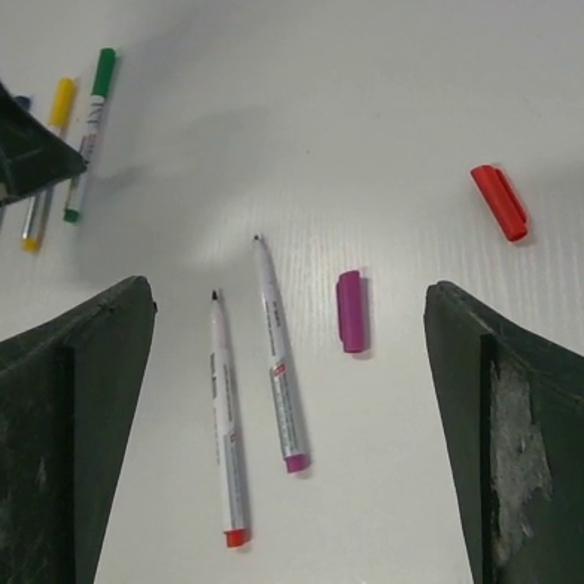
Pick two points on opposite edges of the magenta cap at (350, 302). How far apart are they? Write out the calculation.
Real span ≈ 4.2 cm
Edge pixels: (349, 272), (354, 352)
Span in pixels = sqrt((354 - 349)^2 + (352 - 272)^2) = 80 px
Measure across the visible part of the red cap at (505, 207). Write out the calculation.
Real span ≈ 4.3 cm
Edge pixels: (482, 165), (523, 238)
Span in pixels = sqrt((523 - 482)^2 + (238 - 165)^2) = 84 px
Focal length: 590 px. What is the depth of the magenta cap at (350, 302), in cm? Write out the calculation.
Distance = focal length * real span / span in pixels = 590 * 4.2 / 80 = 31.0 cm
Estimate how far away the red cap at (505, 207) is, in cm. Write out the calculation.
Distance = focal length * real span / span in pixels = 590 * 4.3 / 84 = 30.2 cm
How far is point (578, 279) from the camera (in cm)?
27.3
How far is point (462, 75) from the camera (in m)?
0.333
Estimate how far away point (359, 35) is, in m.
0.372
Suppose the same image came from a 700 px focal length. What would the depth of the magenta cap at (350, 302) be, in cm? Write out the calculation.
Distance = focal length * real span / span in pixels = 700 * 4.2 / 80 = 36.8 cm
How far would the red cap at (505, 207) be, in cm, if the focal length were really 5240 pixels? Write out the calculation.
Distance = focal length * real span / span in pixels = 5240 * 4.3 / 84 = 268.2 cm
